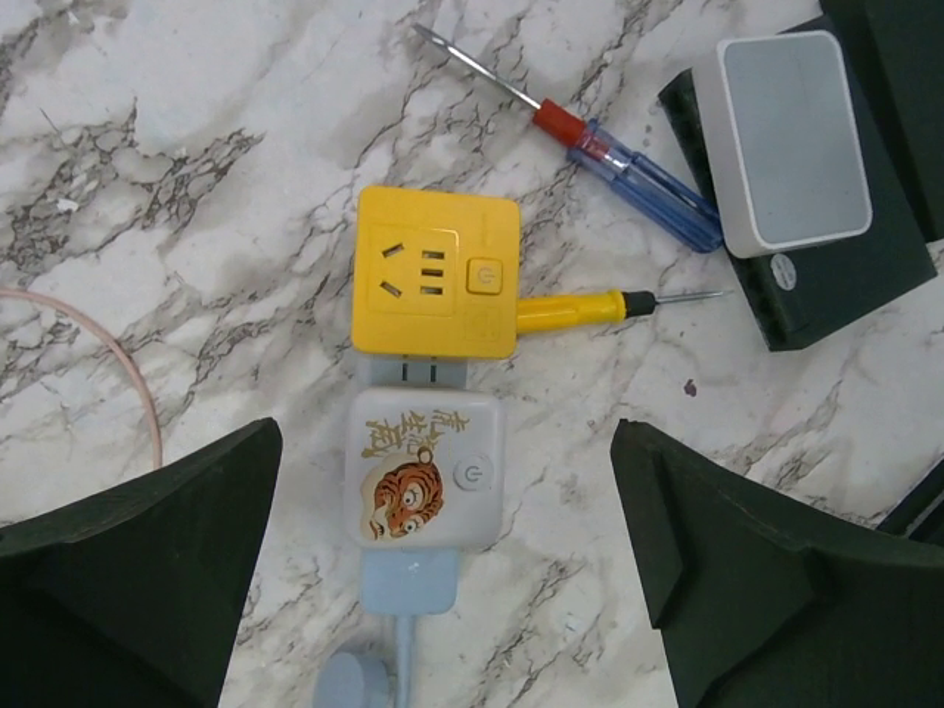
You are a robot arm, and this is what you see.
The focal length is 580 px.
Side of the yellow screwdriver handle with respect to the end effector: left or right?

right

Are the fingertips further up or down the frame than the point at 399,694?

up

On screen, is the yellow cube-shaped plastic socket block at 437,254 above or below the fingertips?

above

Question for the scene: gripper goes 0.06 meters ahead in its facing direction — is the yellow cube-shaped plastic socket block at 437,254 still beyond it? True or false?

true

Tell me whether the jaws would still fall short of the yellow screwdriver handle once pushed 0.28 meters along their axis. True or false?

false

